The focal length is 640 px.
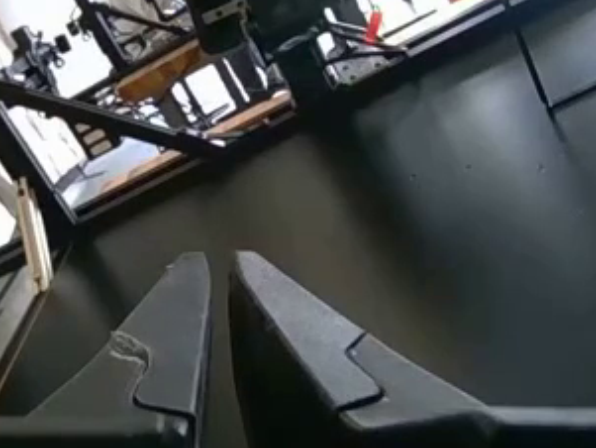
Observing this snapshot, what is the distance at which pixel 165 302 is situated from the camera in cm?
8.3

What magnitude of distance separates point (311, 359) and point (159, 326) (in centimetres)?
1.8

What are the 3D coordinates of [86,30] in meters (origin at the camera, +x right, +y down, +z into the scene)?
(-0.740, -0.679, 2.137)

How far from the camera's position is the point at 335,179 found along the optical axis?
0.61 metres

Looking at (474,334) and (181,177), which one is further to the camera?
(181,177)

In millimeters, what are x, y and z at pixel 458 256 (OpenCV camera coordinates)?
(97, 19, 431)

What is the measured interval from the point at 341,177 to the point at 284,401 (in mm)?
531

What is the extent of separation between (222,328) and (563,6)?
1.642 ft

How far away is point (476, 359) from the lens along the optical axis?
1.165 ft

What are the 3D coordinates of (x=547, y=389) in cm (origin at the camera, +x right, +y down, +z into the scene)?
(11.0, 7.4, 32.4)

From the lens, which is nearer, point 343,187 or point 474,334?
point 474,334

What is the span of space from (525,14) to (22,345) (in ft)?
2.06

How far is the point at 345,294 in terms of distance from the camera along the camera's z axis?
17.57 inches

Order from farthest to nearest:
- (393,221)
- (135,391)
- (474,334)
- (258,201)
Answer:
1. (258,201)
2. (393,221)
3. (474,334)
4. (135,391)

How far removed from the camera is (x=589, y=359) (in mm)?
327

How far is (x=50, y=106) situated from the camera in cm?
76.1

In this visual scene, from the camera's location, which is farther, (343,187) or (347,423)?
(343,187)

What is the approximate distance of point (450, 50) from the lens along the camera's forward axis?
0.75 meters

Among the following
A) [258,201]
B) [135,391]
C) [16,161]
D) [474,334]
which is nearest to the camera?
[135,391]

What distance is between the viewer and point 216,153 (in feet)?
2.56

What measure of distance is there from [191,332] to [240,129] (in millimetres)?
730

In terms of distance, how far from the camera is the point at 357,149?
2.101 feet

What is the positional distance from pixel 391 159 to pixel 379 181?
3.5 cm
